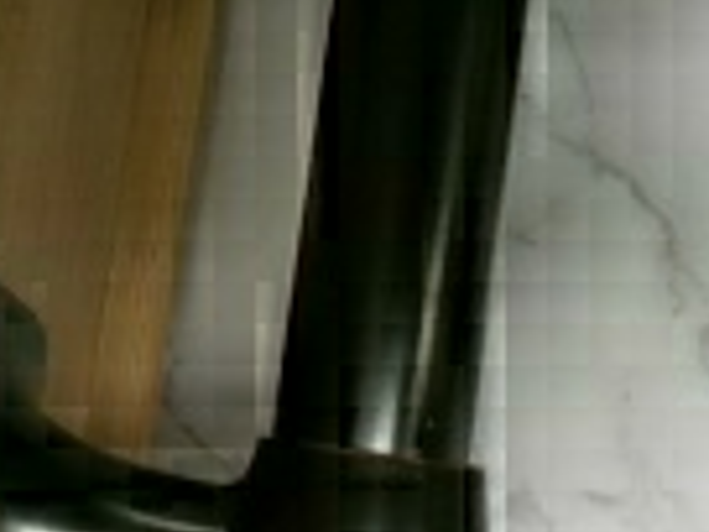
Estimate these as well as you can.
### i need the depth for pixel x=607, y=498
9.9 in

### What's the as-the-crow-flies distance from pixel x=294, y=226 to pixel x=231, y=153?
0.6 in

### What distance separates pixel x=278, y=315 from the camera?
10.1 in

